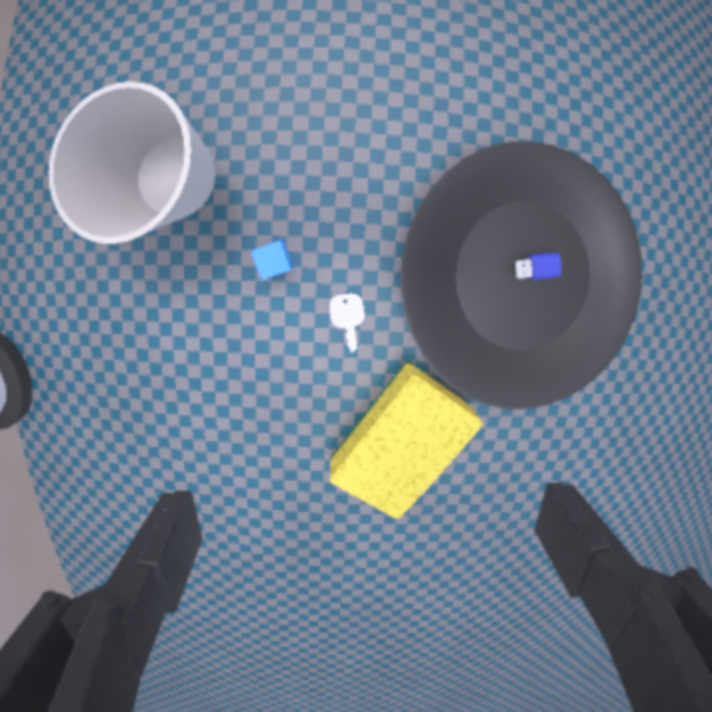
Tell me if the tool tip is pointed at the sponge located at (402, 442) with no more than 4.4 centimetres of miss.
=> no
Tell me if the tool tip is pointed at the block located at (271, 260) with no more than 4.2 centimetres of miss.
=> no
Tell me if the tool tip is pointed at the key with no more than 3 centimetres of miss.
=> yes
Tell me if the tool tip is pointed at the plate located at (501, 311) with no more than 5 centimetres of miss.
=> no
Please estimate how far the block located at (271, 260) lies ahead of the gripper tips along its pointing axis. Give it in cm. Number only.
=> 17.5
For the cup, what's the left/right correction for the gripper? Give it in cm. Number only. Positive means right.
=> -15.3
